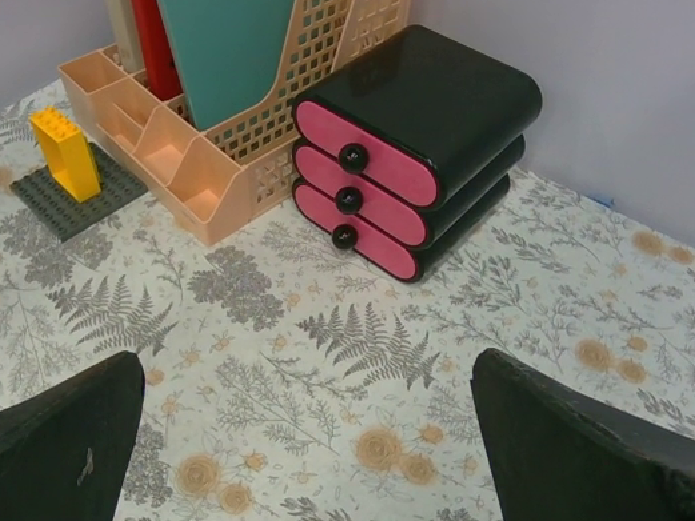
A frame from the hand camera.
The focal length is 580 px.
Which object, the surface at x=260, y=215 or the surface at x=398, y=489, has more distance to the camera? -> the surface at x=260, y=215
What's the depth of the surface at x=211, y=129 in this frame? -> around 696 mm
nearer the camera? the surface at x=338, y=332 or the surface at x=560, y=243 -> the surface at x=338, y=332
